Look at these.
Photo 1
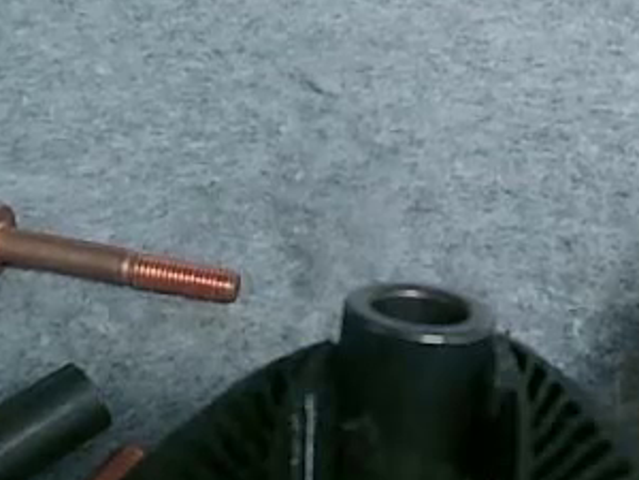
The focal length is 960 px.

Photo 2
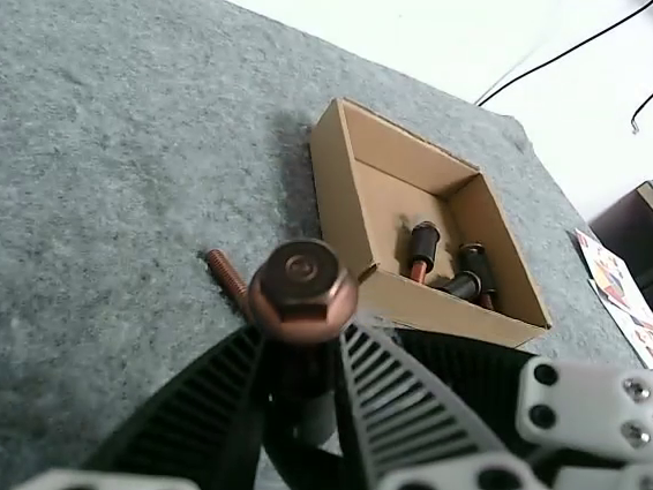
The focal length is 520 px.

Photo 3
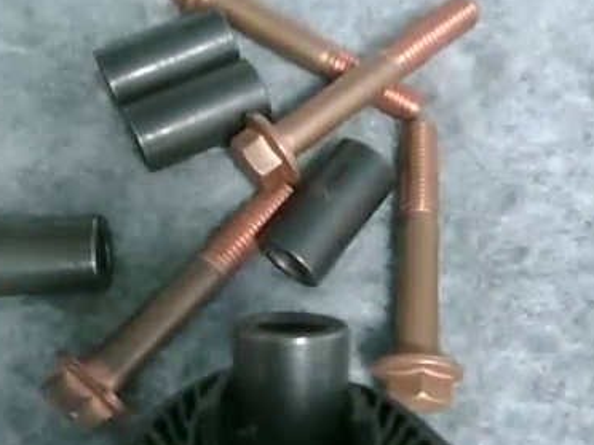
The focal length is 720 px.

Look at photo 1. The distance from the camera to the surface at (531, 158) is 0.310 meters.
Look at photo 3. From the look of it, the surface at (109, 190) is 0.184 meters from the camera.
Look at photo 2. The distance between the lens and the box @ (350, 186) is 0.293 meters.
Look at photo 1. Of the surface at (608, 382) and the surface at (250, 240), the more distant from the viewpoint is the surface at (250, 240).
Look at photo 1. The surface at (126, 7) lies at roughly 0.372 meters from the camera.
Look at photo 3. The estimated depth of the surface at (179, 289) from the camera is 0.164 meters.
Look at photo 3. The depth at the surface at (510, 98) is 0.199 meters.
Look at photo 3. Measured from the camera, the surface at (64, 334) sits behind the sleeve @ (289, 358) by 0.053 meters.
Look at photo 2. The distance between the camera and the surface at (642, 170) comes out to 1.087 meters.
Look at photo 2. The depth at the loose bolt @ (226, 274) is 0.241 meters.
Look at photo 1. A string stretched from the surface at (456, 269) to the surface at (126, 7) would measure 0.176 meters.
